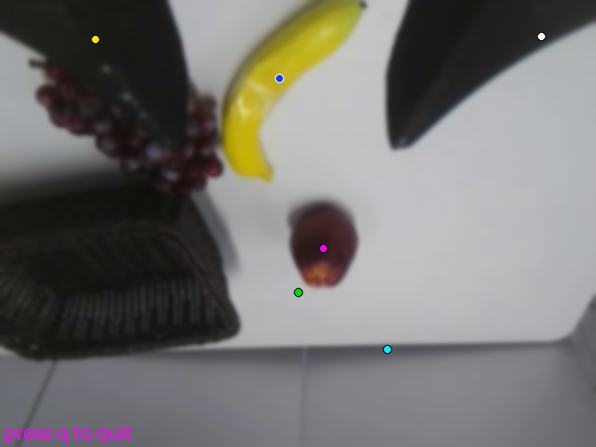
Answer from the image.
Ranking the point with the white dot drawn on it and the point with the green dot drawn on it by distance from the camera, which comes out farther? the point with the green dot drawn on it
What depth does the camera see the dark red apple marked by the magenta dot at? 18.0 inches
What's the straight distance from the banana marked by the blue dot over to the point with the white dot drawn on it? 12.4 inches
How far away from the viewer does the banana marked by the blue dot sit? 14.4 inches
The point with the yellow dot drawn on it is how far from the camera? 2.8 inches
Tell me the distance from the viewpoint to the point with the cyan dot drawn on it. 28.1 inches
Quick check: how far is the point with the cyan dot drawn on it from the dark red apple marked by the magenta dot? 12.7 inches
